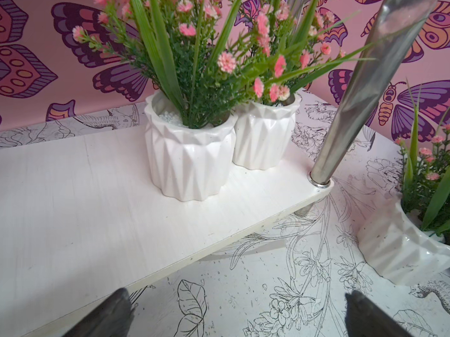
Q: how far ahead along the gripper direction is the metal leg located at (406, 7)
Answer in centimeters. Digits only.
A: 14.0
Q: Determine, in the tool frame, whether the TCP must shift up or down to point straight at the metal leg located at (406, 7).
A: up
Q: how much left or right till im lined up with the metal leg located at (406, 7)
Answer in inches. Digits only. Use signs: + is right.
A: 5.0
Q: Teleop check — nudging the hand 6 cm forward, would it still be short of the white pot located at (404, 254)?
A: yes
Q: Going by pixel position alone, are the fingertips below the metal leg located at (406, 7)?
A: yes
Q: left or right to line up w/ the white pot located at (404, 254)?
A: right
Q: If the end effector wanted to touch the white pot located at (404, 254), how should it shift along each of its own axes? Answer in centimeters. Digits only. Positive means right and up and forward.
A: 18.8, -9.5, 12.0
